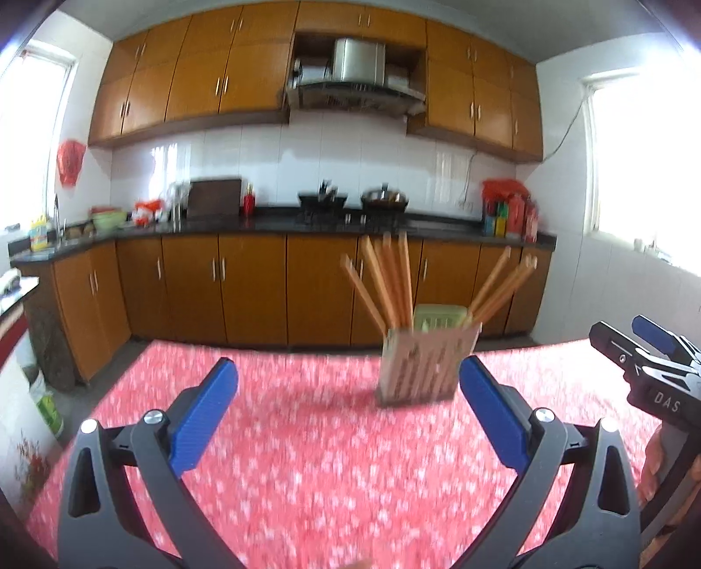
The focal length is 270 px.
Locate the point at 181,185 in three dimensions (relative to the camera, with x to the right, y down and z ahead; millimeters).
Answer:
(-1236, -738, 1598)

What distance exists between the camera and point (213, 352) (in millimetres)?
472

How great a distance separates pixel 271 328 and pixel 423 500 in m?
1.417

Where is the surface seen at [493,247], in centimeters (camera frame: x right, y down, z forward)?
(94.5, -25.3, 157.2)

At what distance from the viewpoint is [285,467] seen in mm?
265

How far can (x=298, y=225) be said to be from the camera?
4.855ft

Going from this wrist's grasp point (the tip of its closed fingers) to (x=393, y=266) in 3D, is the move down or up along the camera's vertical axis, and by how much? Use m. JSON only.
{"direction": "up", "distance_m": 0.055}

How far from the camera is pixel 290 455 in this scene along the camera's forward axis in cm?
28.4

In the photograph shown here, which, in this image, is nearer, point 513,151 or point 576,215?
point 576,215

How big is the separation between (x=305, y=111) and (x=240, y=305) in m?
1.445

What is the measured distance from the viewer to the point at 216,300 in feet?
4.676

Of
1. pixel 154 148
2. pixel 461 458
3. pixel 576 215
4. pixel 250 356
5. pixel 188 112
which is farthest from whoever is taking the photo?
pixel 154 148

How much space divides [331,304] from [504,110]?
76.64 inches

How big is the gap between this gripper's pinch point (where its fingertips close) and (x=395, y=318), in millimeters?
204

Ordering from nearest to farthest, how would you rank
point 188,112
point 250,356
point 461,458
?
1. point 461,458
2. point 250,356
3. point 188,112

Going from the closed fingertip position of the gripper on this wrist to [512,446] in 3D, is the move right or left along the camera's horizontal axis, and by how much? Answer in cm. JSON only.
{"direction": "right", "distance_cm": 5.0}

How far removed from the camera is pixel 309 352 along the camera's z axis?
1.612 metres

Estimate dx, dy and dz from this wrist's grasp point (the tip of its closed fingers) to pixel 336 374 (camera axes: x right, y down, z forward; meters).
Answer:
(-0.023, 0.123, 0.332)

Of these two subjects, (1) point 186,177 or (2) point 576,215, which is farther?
(1) point 186,177

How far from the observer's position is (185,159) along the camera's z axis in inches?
64.28

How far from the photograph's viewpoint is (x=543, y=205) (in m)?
1.724

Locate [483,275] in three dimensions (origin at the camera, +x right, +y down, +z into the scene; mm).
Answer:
(880, -65, 1625)

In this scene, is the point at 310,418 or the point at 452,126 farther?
the point at 452,126

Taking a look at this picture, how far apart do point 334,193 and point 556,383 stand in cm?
138.6

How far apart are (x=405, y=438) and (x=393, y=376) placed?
0.093 metres

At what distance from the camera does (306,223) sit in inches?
59.64

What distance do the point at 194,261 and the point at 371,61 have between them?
1703 mm
